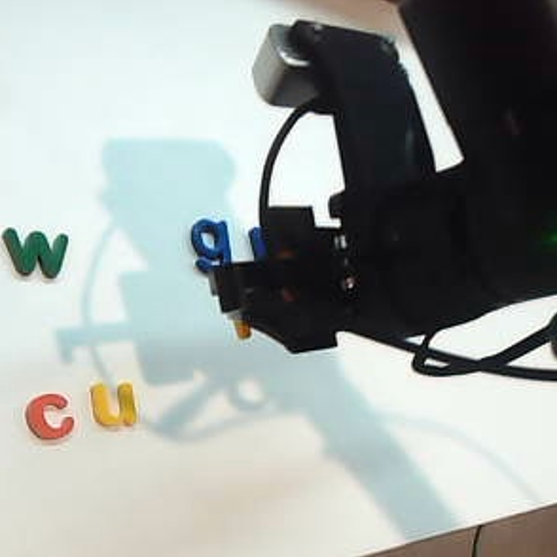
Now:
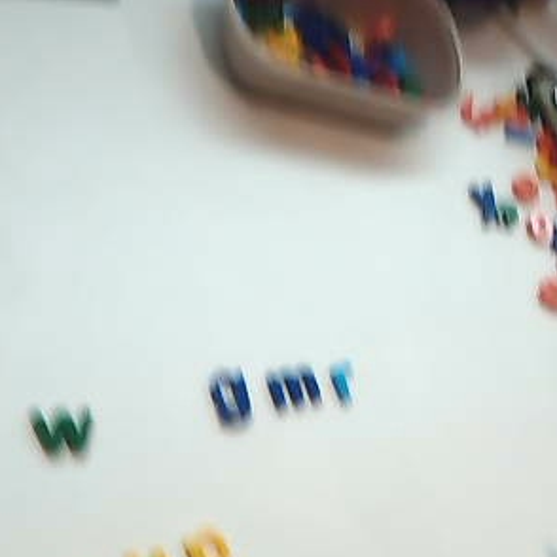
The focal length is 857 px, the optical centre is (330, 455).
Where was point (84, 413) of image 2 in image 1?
[61, 242]
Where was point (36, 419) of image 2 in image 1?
[11, 233]
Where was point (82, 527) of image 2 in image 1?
[50, 351]
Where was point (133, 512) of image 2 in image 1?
[103, 343]
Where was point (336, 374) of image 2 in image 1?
hidden
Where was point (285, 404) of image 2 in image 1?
hidden
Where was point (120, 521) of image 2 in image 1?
[88, 350]
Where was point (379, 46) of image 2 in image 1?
out of view
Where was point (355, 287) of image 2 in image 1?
hidden
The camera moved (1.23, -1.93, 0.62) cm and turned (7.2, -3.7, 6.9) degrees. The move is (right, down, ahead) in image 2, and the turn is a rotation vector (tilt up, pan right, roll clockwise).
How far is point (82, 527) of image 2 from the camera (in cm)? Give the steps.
Same point in image 1: (50, 351)
Lens distortion: small
Corrected for the turn = (50, 351) rotated by (-7.2, 3.7, -6.9) degrees = (107, 490)
Disparity in y = 490 - 527 = -37 px
Pixels from centre = 490 - 455 = 35 px
Depth = (focal length · move down - pixels from centre · move ahead) / disparity = (857 · (-1.93) - 35 · 0.62) / (-37) = (-1654.01 - 21.7) / (-37) = -1675.71 / (-37) = 45.3 cm
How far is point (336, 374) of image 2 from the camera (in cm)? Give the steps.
Same point in image 1: hidden, so can't triangulate
Depth ≈ 56.7 cm
